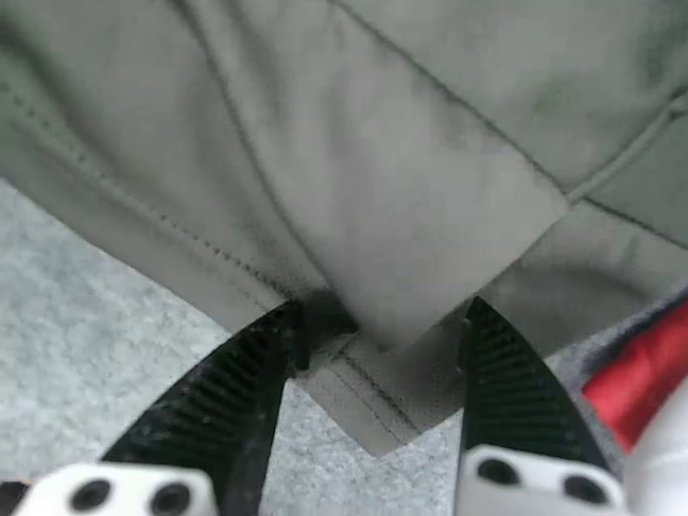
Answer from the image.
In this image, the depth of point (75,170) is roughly 4.6 in.
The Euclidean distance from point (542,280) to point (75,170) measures 4.6 in.
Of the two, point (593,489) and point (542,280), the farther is point (542,280).
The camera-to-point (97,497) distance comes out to 2.9 in.
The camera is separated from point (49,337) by 5.7 in.
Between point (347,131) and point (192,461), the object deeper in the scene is point (347,131).
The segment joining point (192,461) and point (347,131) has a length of 2.8 in.
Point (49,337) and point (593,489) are 5.6 in apart.
